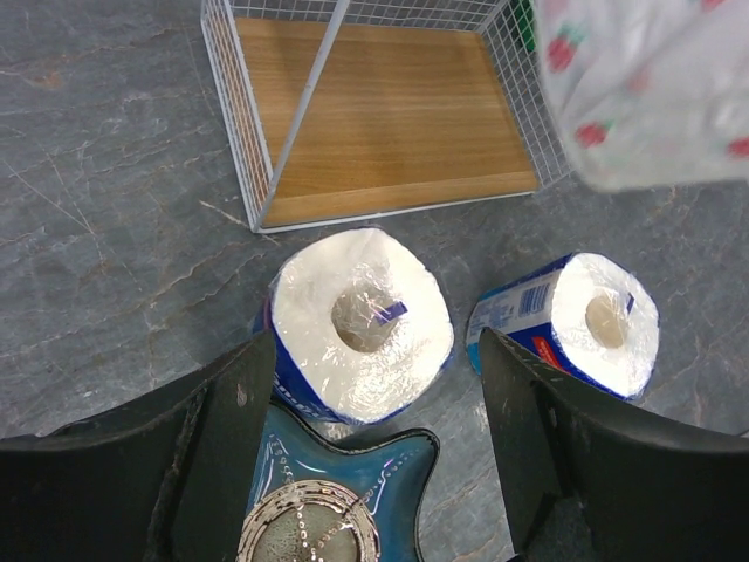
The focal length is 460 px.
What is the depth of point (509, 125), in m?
0.485
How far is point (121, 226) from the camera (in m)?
0.324
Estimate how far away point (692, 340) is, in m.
0.528
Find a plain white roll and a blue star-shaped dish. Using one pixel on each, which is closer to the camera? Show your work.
Plain white roll: at (355, 274), depth: about 25.9 cm
Blue star-shaped dish: at (370, 488), depth: about 33.1 cm
Depths: 25.9 < 33.1
Closer: plain white roll
